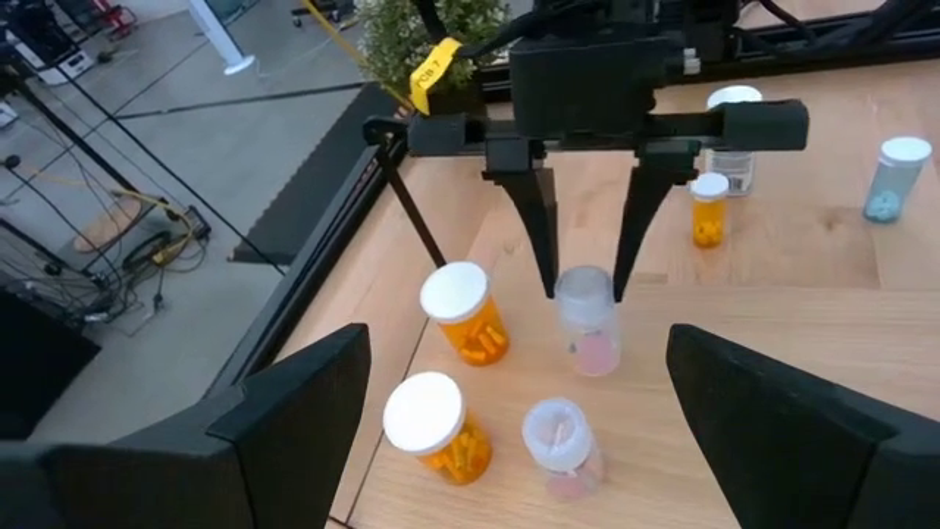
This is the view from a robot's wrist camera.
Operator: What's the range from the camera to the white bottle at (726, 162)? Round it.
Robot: 0.39 m
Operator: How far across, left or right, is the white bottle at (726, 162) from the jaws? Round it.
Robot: 0.20 m to the right
